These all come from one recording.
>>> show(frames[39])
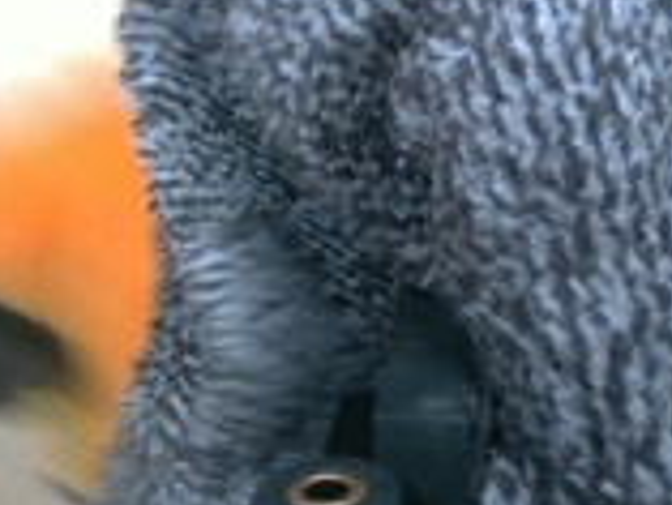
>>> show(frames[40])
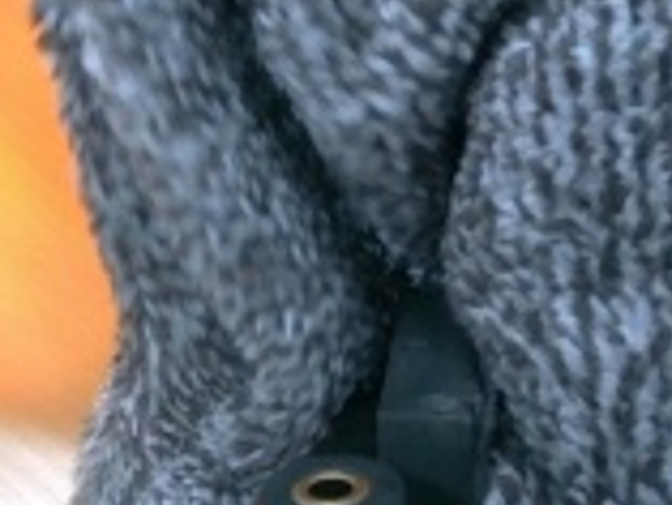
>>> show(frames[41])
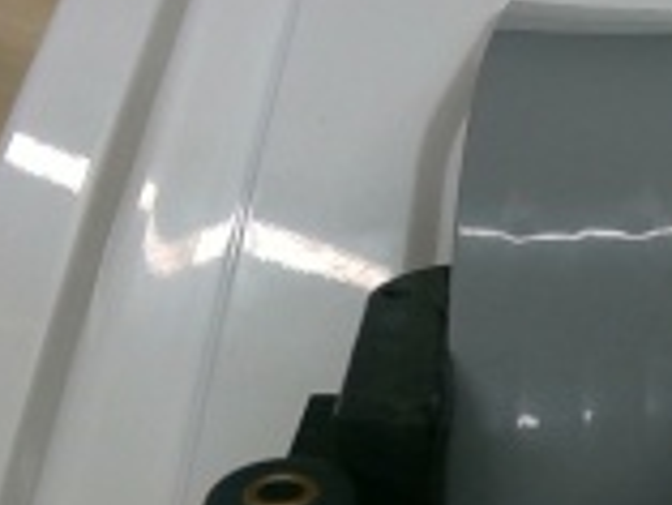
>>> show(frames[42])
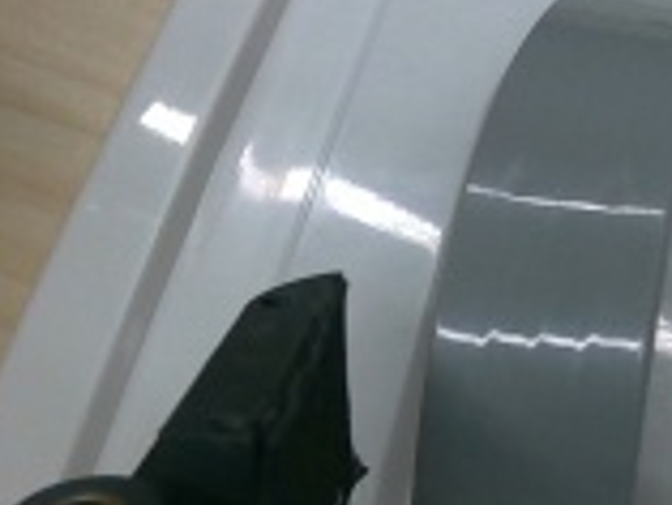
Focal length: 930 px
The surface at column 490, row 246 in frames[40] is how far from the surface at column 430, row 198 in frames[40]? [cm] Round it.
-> 1 centimetre
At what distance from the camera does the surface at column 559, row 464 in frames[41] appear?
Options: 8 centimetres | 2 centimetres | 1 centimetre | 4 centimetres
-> 8 centimetres
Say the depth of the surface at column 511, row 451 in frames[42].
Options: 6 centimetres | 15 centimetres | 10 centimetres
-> 10 centimetres
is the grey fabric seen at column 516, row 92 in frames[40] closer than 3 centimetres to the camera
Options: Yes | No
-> No
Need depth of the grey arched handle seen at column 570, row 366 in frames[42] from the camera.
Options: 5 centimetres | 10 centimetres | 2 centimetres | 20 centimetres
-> 10 centimetres
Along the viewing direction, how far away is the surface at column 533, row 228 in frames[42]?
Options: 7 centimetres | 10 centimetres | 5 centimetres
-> 10 centimetres
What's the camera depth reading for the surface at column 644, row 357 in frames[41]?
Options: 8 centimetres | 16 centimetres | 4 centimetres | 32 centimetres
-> 8 centimetres
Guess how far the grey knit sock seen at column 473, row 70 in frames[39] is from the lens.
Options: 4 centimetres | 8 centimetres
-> 8 centimetres
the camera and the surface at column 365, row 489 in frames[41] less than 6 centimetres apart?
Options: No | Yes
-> No
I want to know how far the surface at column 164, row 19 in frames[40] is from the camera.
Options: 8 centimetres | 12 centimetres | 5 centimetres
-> 8 centimetres
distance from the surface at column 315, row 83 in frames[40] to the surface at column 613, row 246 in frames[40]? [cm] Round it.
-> 3 centimetres
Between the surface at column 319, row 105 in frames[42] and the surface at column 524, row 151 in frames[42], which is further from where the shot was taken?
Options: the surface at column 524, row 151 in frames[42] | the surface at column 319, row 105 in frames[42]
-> the surface at column 319, row 105 in frames[42]
